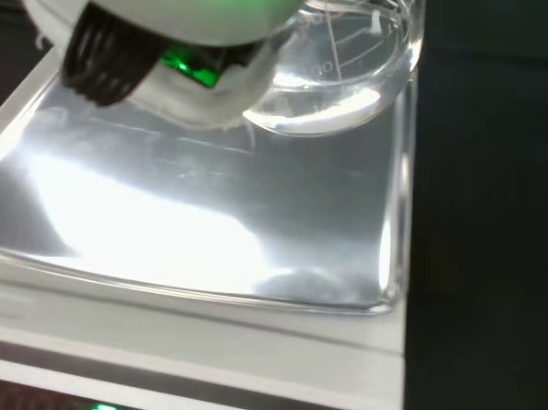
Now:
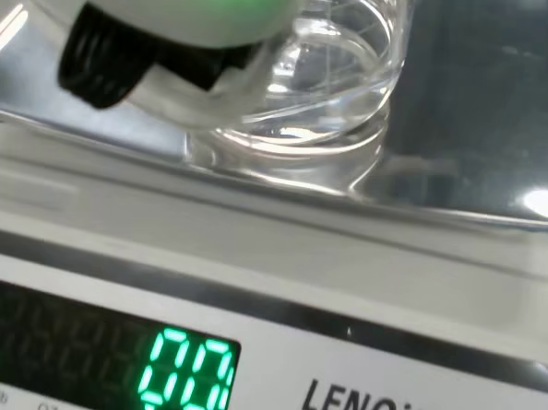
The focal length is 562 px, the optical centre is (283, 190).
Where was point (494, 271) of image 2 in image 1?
[343, 345]
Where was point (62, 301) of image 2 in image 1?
[21, 389]
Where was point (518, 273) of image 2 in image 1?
[360, 345]
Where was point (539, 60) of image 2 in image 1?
[378, 181]
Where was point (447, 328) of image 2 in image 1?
[306, 391]
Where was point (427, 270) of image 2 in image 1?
[294, 347]
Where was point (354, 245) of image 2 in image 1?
[242, 331]
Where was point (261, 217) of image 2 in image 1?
[173, 314]
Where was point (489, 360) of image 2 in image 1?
out of view
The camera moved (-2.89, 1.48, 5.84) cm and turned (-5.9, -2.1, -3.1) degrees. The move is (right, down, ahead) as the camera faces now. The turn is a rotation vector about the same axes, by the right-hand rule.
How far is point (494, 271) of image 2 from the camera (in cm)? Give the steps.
Same point in image 1: (343, 345)
Lens distortion: small
With the camera's turn undone = (343, 345) rotated by (5.9, 2.1, 3.1) degrees = (356, 288)
Disparity in x = 356 - 494 = -138 px
Pixels from centre = 356 - 283 = 73 px
Depth = (focal length · move right - pixels from centre · move ahead) / disparity = (562 · (-2.89) - 73 · 5.84) / (-138) = (-1624.18 - 426.32) / (-138) = -2050.5 / (-138) = 14.9 cm
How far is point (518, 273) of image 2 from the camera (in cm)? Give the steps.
Same point in image 1: (360, 345)
Lens distortion: small
With the camera's turn undone = (360, 345) rotated by (5.9, 2.1, 3.1) degrees = (372, 289)
Disparity in x = 372 - 518 = -146 px
Pixels from centre = 372 - 283 = 89 px
Depth = (focal length · move right - pixels from centre · move ahead) / disparity = (562 · (-2.89) - 89 · 5.84) / (-146) = (-1624.18 - 519.76) / (-146) = -2143.94 / (-146) = 14.7 cm
